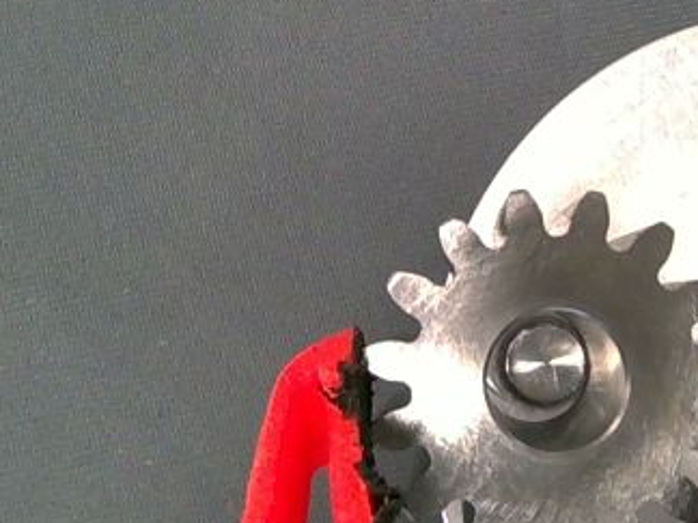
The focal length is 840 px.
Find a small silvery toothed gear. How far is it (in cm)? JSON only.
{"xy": [556, 371], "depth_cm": 8.9}
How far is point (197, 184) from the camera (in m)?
0.147
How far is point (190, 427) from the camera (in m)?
0.140
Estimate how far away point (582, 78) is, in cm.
15.3
